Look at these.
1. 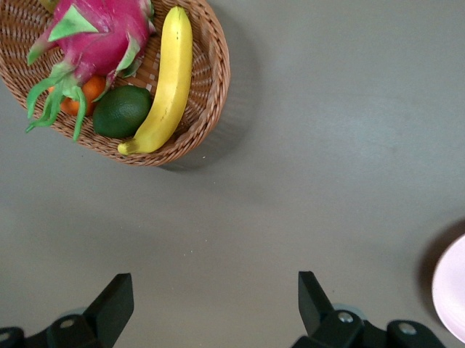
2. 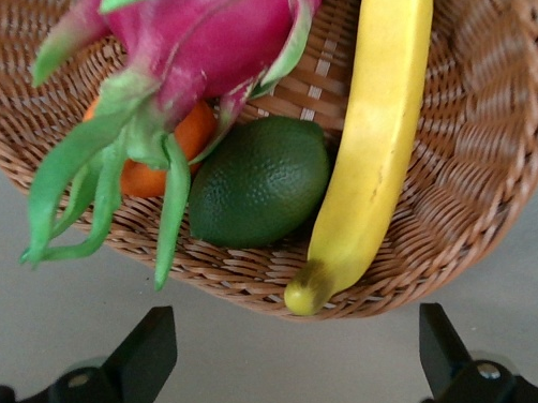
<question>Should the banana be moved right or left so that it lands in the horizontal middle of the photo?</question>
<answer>left</answer>
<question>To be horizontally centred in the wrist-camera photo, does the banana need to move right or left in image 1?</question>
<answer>right</answer>
